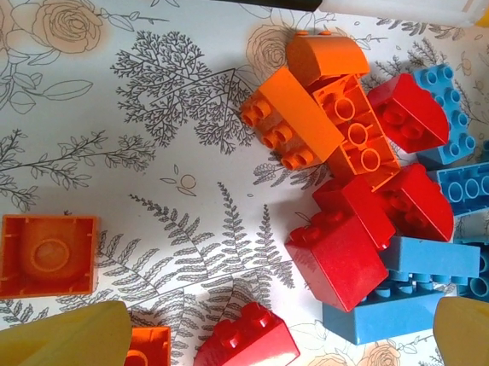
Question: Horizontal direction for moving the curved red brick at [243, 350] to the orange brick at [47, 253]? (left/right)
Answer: left

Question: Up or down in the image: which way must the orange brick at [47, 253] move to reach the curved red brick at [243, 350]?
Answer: down

